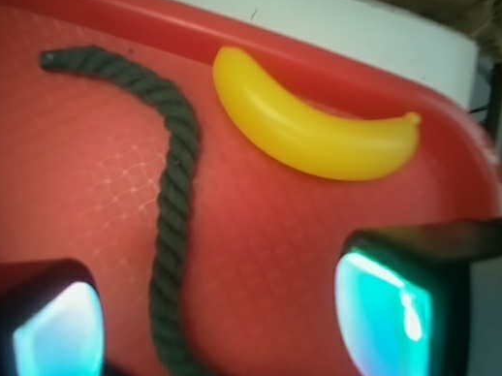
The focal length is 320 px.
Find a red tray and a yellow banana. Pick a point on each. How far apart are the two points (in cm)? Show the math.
Red tray: at (47, 160), depth ≈ 13.8 cm
Yellow banana: at (322, 144), depth ≈ 12.0 cm
Offset in the image plane ≈ 11.5 cm
Depth offset = 13.8 - 12.0 = 1.8 cm
Straight-line distance = √(offset in the image plane² + depth offset²) = √(11.5² + 1.8²) = 11.6 cm
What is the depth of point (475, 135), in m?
0.132
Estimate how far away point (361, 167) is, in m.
0.124
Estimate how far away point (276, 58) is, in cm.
13.2
